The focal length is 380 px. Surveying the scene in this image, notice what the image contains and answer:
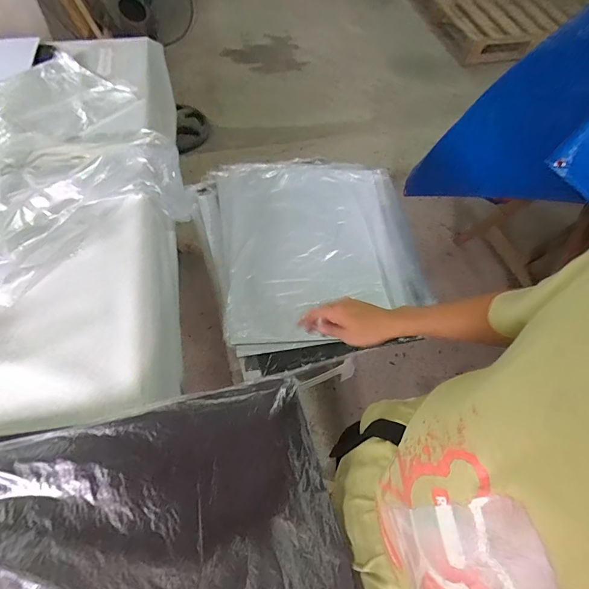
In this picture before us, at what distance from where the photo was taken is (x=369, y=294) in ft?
2.696

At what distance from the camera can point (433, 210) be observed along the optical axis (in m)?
1.631

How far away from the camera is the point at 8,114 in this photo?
711 millimetres

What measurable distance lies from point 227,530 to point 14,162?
680mm

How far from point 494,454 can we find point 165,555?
13.43 inches

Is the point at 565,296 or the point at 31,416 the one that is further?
the point at 31,416

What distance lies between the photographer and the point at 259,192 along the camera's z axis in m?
0.943

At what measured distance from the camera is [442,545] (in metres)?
0.224

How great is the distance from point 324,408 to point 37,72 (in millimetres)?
1163

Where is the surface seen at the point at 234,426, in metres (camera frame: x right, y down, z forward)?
(-0.073, 0.161, 0.459)

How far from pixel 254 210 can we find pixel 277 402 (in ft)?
1.858

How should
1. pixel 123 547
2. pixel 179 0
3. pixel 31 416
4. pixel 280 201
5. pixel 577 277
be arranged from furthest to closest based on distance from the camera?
pixel 179 0 > pixel 280 201 > pixel 31 416 > pixel 123 547 > pixel 577 277

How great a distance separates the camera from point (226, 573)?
0.369 metres

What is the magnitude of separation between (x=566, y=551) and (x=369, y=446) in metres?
0.272

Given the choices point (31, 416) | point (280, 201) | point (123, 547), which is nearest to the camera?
point (123, 547)

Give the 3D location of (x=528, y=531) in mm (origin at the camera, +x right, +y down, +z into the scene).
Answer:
(120, 121, 193)

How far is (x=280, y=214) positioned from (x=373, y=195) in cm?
23.7

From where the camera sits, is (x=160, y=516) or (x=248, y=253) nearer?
(x=160, y=516)

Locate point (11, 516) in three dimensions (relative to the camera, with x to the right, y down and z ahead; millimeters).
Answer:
(-299, 234, 399)

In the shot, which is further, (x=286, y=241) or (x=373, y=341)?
(x=286, y=241)

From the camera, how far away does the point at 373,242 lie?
2.907 feet

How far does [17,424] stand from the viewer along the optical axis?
0.461m

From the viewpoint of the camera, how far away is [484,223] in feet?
5.013
